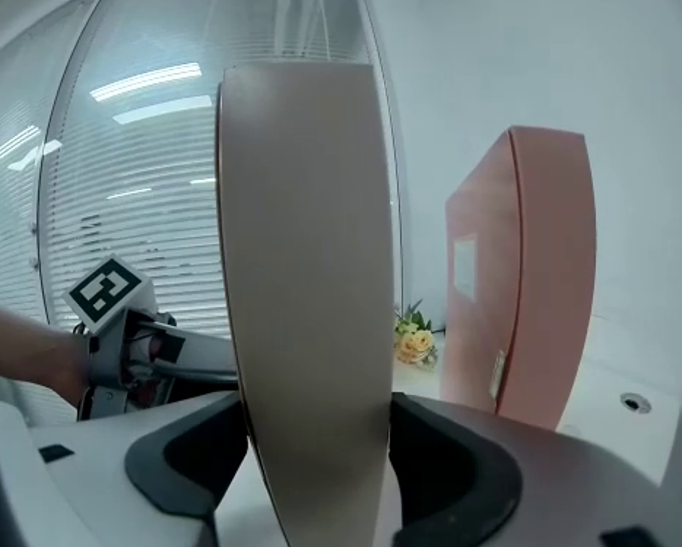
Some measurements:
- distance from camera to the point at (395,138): 56.7 centimetres
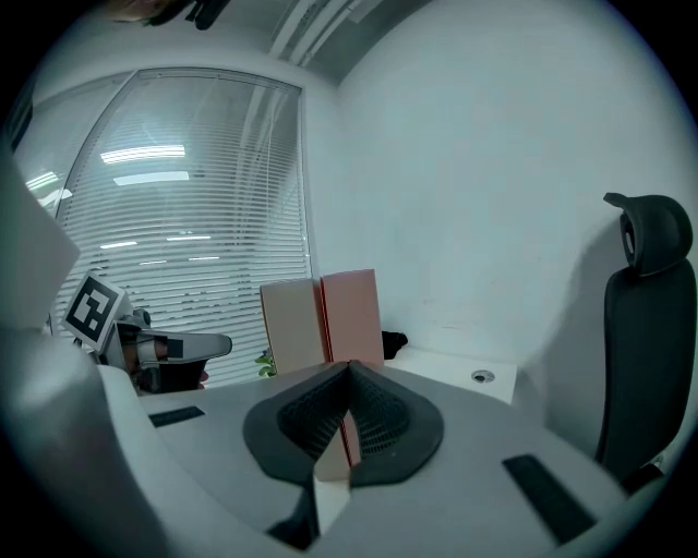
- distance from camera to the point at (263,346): 53.4 centimetres
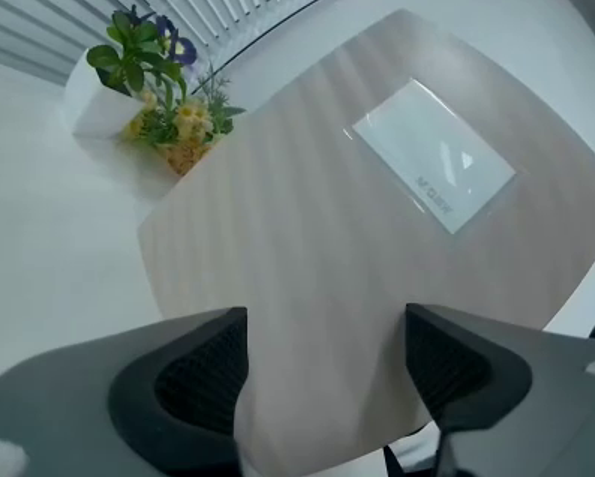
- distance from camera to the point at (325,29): 37.4 centimetres
